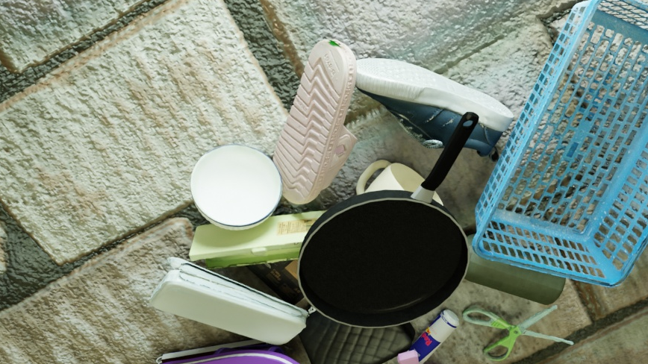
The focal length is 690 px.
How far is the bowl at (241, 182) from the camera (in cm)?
91.7
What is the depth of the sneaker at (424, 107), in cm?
89.3
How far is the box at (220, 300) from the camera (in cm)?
94.1
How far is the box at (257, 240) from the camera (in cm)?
94.6
